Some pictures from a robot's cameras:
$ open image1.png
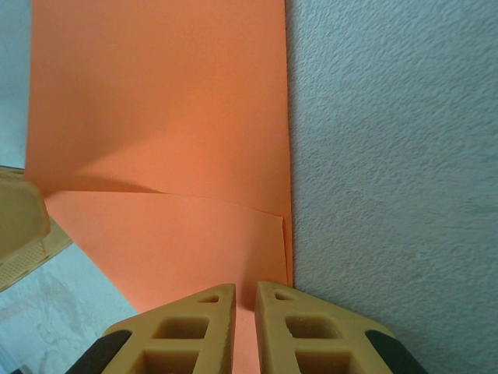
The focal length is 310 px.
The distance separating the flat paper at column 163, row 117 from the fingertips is 61 millimeters.
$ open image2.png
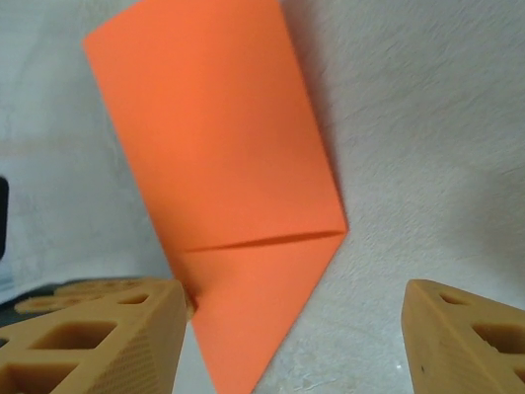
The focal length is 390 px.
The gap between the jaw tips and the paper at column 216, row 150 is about 73 millimeters.
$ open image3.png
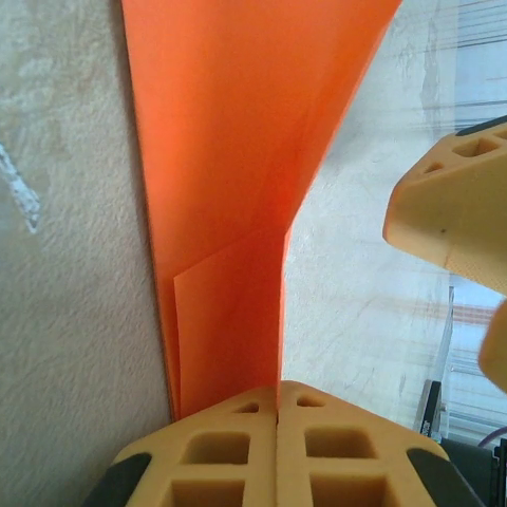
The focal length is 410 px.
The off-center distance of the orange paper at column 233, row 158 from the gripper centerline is 8 millimeters left.
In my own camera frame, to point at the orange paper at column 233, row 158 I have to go up.
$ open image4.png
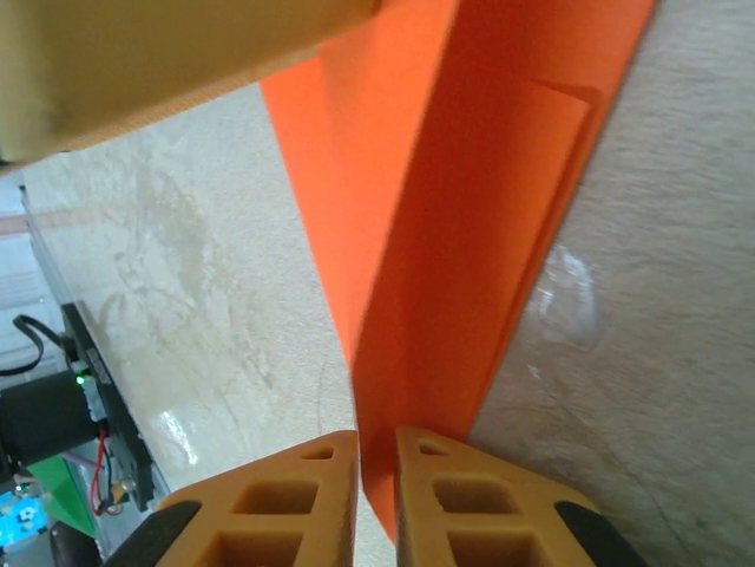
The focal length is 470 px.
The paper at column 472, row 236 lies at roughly 72 millimeters from the camera.
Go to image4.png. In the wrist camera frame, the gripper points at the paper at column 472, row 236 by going up.
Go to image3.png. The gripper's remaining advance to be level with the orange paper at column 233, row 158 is 11 millimeters.
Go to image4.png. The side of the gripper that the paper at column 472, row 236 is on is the right.
